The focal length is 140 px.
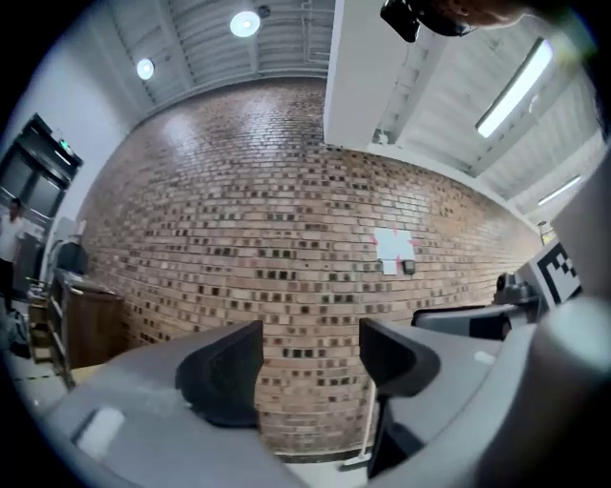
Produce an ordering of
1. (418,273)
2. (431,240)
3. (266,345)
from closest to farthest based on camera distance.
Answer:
(266,345) → (418,273) → (431,240)

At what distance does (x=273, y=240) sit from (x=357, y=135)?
1.113m

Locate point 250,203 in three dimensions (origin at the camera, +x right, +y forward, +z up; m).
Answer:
(-0.405, 0.906, 0.305)

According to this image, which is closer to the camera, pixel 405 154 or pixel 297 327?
pixel 297 327

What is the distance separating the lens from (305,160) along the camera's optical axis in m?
1.050

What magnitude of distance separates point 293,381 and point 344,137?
1767mm

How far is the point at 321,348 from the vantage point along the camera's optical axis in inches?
26.59

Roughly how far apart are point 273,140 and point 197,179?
0.756 meters

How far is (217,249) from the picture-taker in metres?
0.799

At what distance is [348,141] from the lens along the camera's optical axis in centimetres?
107.4

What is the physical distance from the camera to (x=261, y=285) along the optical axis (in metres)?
0.756

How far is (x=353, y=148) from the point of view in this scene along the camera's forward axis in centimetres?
113.4

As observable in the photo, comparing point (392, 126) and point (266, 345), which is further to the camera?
point (392, 126)

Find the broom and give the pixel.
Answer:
(367, 440)

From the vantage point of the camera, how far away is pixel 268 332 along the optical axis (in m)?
0.683

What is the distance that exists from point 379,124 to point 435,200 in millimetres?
979

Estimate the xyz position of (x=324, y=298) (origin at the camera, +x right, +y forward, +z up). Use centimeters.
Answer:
(7.1, 75.7, -27.2)

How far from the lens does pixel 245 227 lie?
0.852 metres
